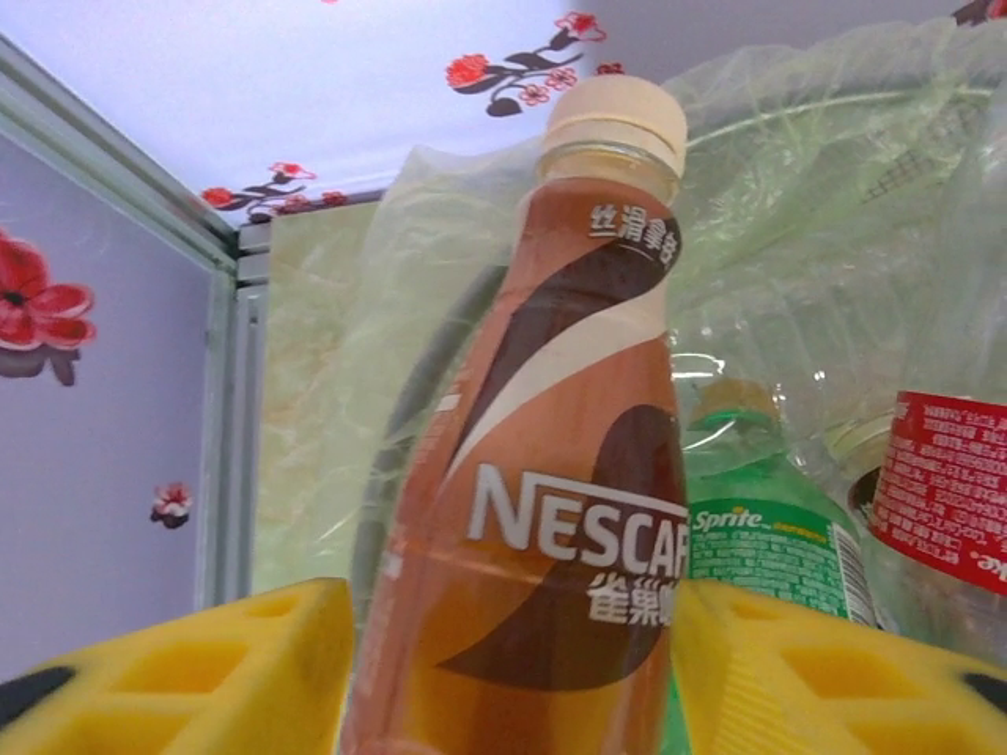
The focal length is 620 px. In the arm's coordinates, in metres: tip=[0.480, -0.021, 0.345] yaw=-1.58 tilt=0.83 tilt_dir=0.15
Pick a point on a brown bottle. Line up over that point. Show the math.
Brown bottle: at (543, 519)
Going straight down, the gripper lands at: (510, 570)
Gap right in the image ≈ 0.006 m
Gap up in the image ≈ 0.007 m
Image right, in the arm's axes = (cos(yaw), sin(yaw)) = (cos(-1.58), sin(-1.58)) = (-0.009, -1.000)
Image up, in the arm's axes = (-sin(yaw), cos(yaw)) = (1.000, -0.009)
Move = gap right × image right + gap up × image up = 0.006 × (-0.009, -1.000) + 0.007 × (1.000, -0.009) = (0.007, -0.006) m
Target = tip + move = (0.480, -0.021) + (0.007, -0.006) = (0.487, -0.027) m
Length of the move = √(0.007² + (-0.006)²) = 0.009 m
Lined up to begin with (within 0.02 m)? 0.009 < 0.02, so yes
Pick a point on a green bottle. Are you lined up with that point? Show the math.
Green bottle: at (771, 543)
Going straight down, the gripper lands at: (510, 570)
Gap right in the image ≈ 0.052 m
Gap up in the image ≈ 0.007 m
Image right, in the arm's axes = (cos(yaw), sin(yaw)) = (cos(-1.58), sin(-1.58)) = (-0.009, -1.000)
Image up, in the arm's axes = (-sin(yaw), cos(yaw)) = (1.000, -0.009)
Move = gap right × image right + gap up × image up = 0.052 × (-0.009, -1.000) + 0.007 × (1.000, -0.009) = (0.007, -0.052) m
Target = tip + move = (0.480, -0.021) + (0.007, -0.052) = (0.487, -0.073) m
Length of the move = √(0.007² + (-0.052)²) = 0.052 m
Lined up (within 0.02 m)? 0.052 ≥ 0.02, so no
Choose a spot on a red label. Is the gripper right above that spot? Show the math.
Red label: at (944, 488)
Going straight down, the gripper lands at: (510, 570)
Gap right in the image ≈ 0.076 m
Gap up in the image ≈ 0.016 m
Image right, in the arm's axes = (cos(yaw), sin(yaw)) = (cos(-1.58), sin(-1.58)) = (-0.009, -1.000)
Image up, in the arm's axes = (-sin(yaw), cos(yaw)) = (1.000, -0.009)
Move = gap right × image right + gap up × image up = 0.076 × (-0.009, -1.000) + 0.016 × (1.000, -0.009) = (0.015, -0.076) m
Target = tip + move = (0.480, -0.021) + (0.015, -0.076) = (0.495, -0.097) m
Length of the move = √(0.015² + (-0.076)²) = 0.077 m
Lined up (within 0.02 m)? 0.077 ≥ 0.02, so no
